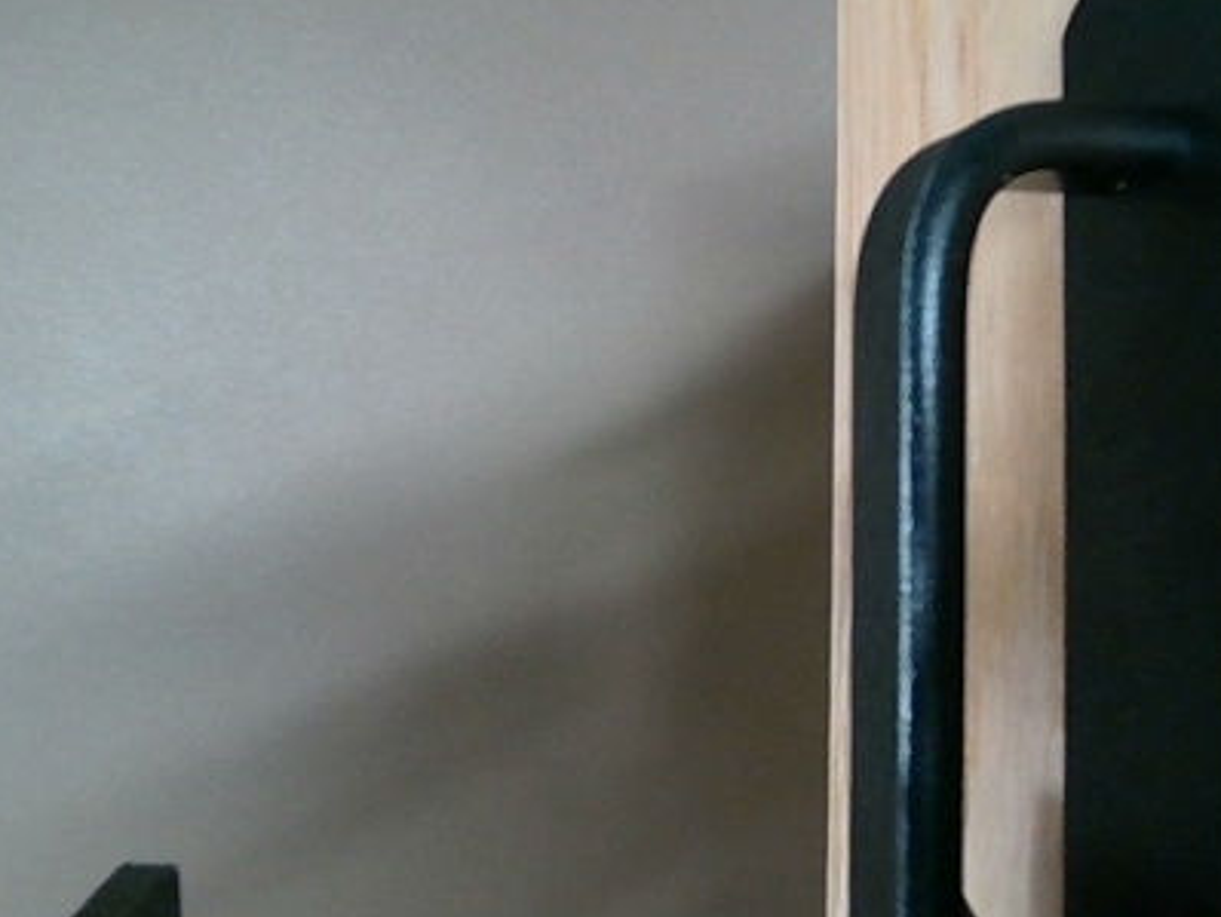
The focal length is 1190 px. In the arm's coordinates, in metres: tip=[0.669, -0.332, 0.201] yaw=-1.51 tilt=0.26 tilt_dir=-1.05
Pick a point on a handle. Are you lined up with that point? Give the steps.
Handle: pixel (924, 614)
Spot straight below the gripper: (413, 590)
Gap right in the image ≈ 0.028 m
Gap up in the image ≈ 0.040 m, after correcting for the viewing angle (in raw pixels, the point is below the landing spot)
Image right, in the arm's axes = (cos(yaw), sin(yaw)) = (cos(-1.51), sin(-1.51)) = (0.061, -0.998)
Image up, in the arm's axes = (-sin(yaw), cos(yaw)) = (0.998, 0.061)
Move = gap right × image right + gap up × image up = 0.028 × (0.061, -0.998) + 0.040 × (0.998, 0.061) = (0.042, -0.026) m
New position = tip + move = (0.669, -0.332) + (0.042, -0.026) = (0.711, -0.358) m
Distance to move = √(0.042² + (-0.026)²) = 0.049 m
Lined up (within 0.02 m)? 0.049 ≥ 0.02, so no
